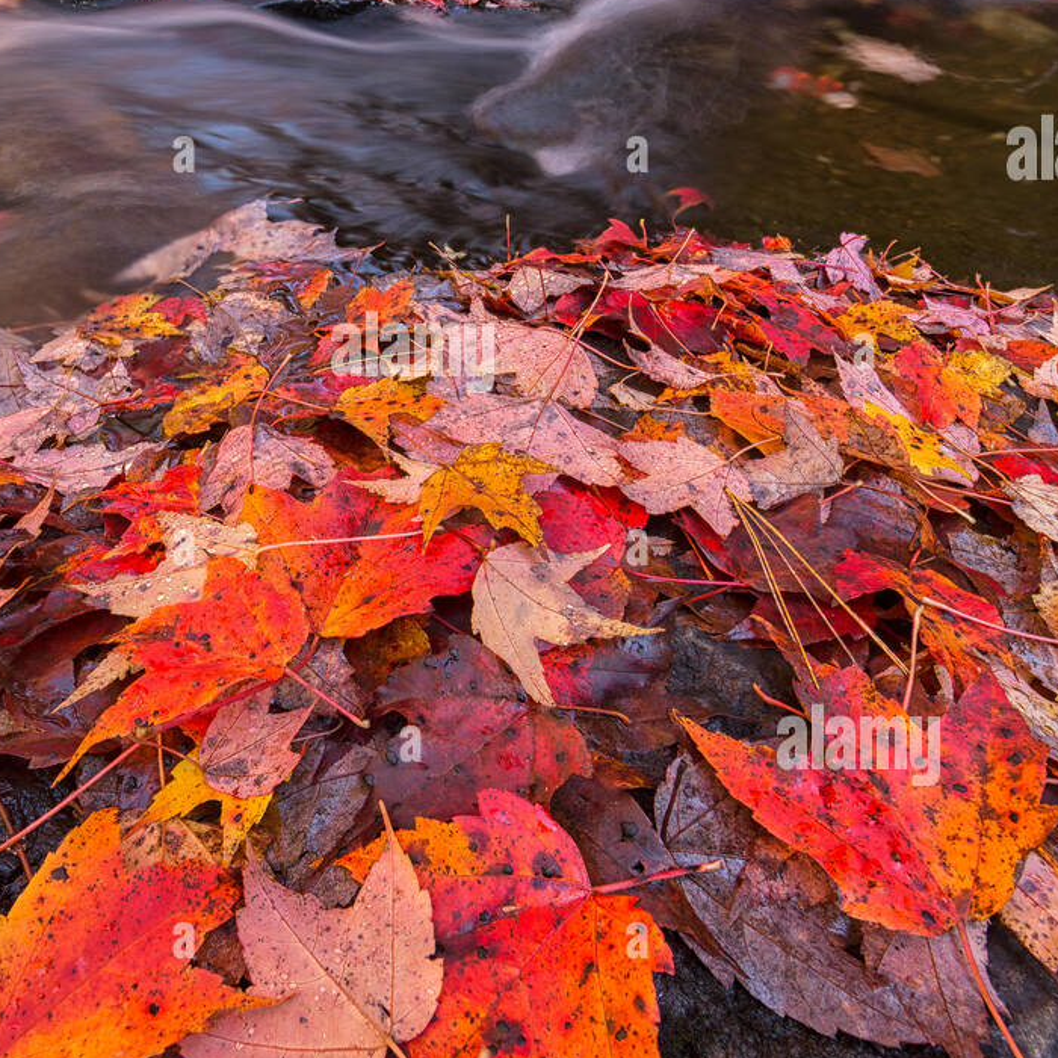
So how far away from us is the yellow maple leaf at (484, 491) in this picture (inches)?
22.1 inches
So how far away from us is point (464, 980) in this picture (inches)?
16.5 inches
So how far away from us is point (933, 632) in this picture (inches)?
21.3 inches
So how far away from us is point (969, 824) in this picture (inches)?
18.3 inches
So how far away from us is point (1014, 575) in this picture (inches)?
23.2 inches
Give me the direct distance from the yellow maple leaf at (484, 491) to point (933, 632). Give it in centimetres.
25.4 centimetres
